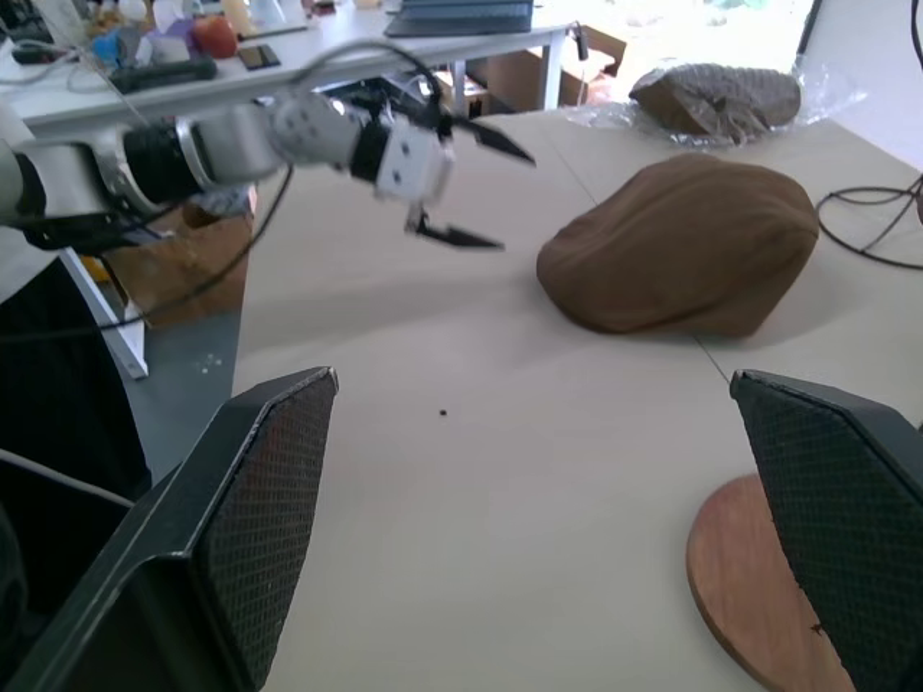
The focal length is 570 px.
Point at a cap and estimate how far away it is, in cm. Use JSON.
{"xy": [678, 245], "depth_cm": 46.0}
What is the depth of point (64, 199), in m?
0.384
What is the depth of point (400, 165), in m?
0.421
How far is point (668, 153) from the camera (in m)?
0.732
